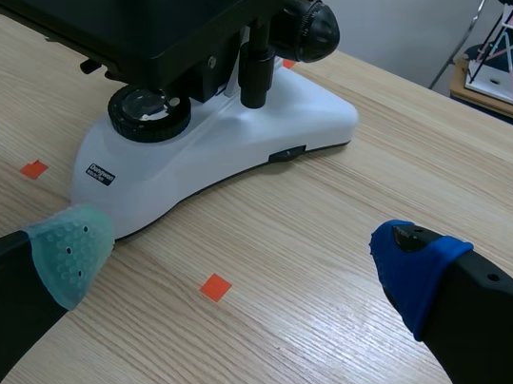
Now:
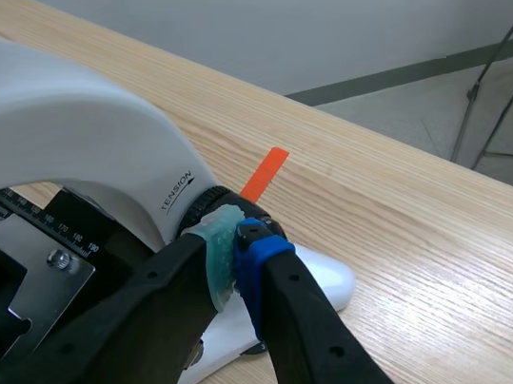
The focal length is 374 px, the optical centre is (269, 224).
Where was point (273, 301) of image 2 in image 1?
on the gripper
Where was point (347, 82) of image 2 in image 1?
hidden
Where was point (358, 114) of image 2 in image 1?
hidden
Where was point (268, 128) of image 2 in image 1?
hidden
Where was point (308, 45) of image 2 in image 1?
hidden
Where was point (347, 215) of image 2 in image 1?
hidden
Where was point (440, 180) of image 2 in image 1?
[408, 91]
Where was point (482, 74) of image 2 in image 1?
hidden
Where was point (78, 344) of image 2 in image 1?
on the gripper
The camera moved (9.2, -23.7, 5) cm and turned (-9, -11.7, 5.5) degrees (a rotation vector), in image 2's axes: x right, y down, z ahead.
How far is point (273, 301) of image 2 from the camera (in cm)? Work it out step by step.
In image 1: it moves with the camera, so can't triangulate
Depth ≈ 9.1 cm
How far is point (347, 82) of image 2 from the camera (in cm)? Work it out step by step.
In image 1: hidden, so can't triangulate
Depth ≈ 153.3 cm
